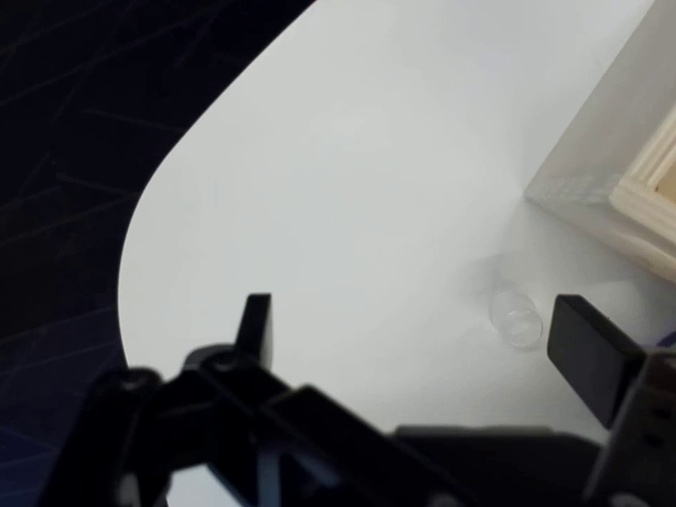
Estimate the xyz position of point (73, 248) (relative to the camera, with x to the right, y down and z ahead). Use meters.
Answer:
(-0.607, -0.012, 1.157)

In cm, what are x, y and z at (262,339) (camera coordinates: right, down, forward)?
(-1.9, 2.2, 12.9)

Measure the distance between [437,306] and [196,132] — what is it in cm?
18.3

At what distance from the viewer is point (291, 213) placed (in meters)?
0.32

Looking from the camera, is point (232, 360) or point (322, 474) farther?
point (232, 360)

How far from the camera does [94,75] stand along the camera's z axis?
3.612ft

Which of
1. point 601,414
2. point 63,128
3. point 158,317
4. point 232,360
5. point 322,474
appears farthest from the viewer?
point 63,128

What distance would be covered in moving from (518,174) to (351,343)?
139mm

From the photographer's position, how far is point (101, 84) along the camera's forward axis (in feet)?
3.61

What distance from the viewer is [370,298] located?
1.039ft

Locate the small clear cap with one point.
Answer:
(515,319)

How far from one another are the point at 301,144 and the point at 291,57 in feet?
0.17

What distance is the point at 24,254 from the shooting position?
3.870 ft

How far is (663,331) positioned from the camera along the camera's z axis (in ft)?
0.97

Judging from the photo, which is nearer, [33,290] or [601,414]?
[601,414]

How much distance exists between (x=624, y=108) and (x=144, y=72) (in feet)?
3.50

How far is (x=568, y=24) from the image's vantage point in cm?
28.3

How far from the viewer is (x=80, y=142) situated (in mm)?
1127
